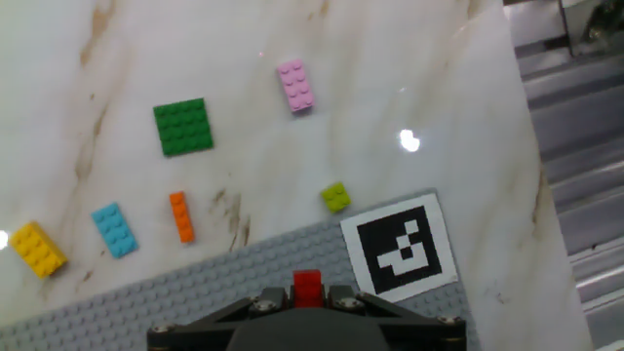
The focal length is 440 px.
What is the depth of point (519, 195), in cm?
32.7
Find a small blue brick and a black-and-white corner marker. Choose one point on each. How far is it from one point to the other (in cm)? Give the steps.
Small blue brick: pixel (107, 217), depth: about 28.8 cm
Black-and-white corner marker: pixel (395, 234), depth: about 31.0 cm
Offset in the image plane: about 19.2 cm
Depth offset = 31.0 - 28.8 = 2.2 cm
Straight-line distance = sqrt(offset in the image plane^2 + depth offset^2) = sqrt(19.2^2 + 2.2^2) = 19.3 cm
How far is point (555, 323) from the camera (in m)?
0.326
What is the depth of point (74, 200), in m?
0.287
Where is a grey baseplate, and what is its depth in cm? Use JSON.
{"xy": [102, 323], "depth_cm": 28.6}
